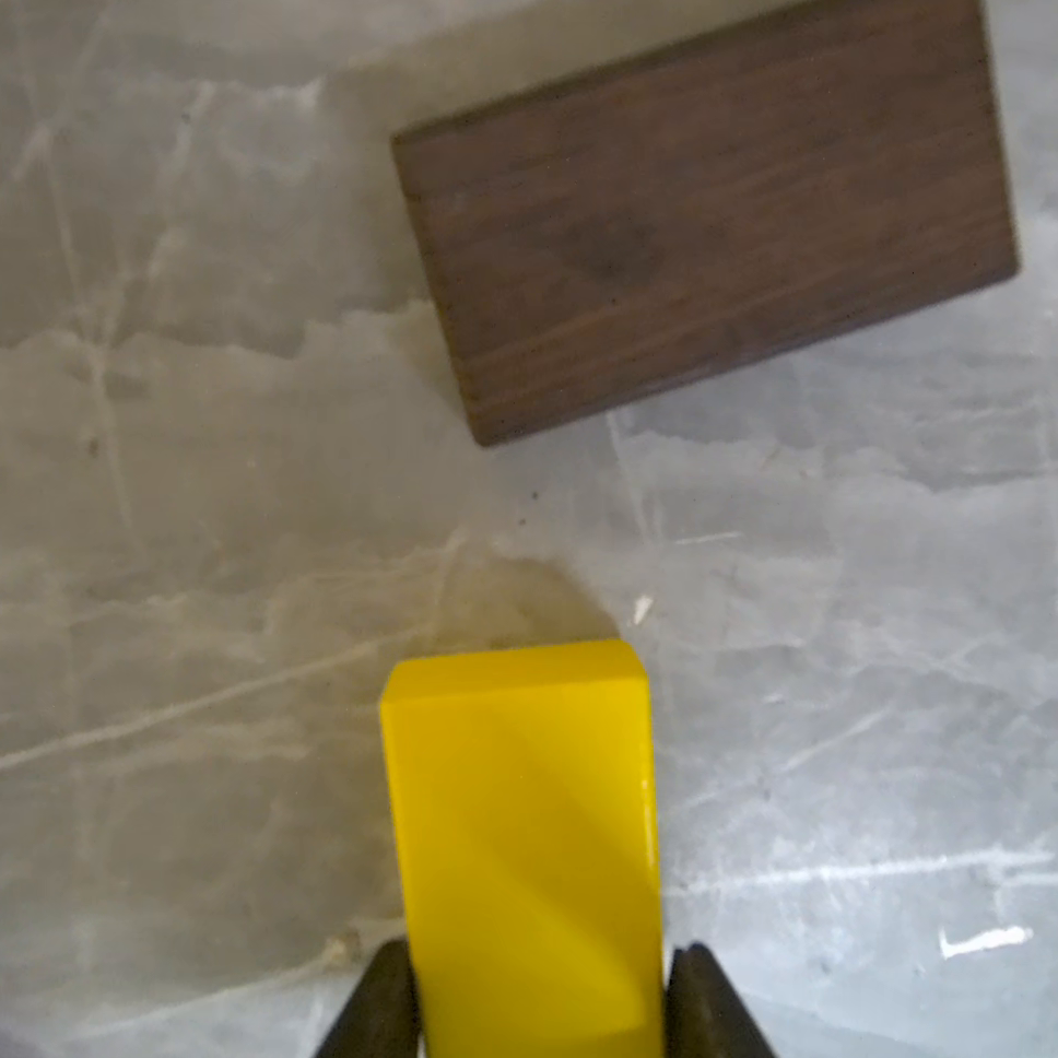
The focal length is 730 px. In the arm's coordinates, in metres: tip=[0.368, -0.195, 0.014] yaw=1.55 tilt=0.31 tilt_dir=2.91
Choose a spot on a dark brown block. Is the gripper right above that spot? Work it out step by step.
Dark brown block: pixel (704, 196)
Where the gripper would land: (533, 983)
Gap right in the image ≈ 0.017 m
Gap up in the image ≈ 0.087 m
Image right, in the arm's axes = (cos(yaw), sin(yaw)) = (cos(1.55), sin(1.55)) = (0.021, 1.000)
Image up, in the arm's axes = (-sin(yaw), cos(yaw)) = (-1.000, 0.021)
Move = gap right × image right + gap up × image up = 0.017 × (0.021, 1.000) + 0.087 × (-1.000, 0.021) = (-0.087, 0.019) m
Target = tip + move = (0.368, -0.195) + (-0.087, 0.019) = (0.281, -0.176) m
Length of the move = √((-0.087)² + 0.019²) = 0.089 m
Lined up (within 0.02 m)? 0.089 ≥ 0.02, so no
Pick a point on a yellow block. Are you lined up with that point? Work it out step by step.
Yellow block: pixel (521, 843)
Where the gripper would land: (533, 983)
Gap right in the image ≈ -0.001 m
Gap up in the image ≈ 0.022 m
Image right, in the arm's axes = (cos(yaw), sin(yaw)) = (cos(1.55), sin(1.55)) = (0.021, 1.000)
Image up, in the arm's axes = (-sin(yaw), cos(yaw)) = (-1.000, 0.021)
Move = gap right × image right + gap up × image up = -0.001 × (0.021, 1.000) + 0.022 × (-1.000, 0.021) = (-0.022, -0.001) m
Target = tip + move = (0.368, -0.195) + (-0.022, -0.001) = (0.346, -0.196) m
Length of the move = √((-0.022)² + (-0.001)²) = 0.022 m
Lined up (within 0.02 m)? 0.022 ≥ 0.02, so no
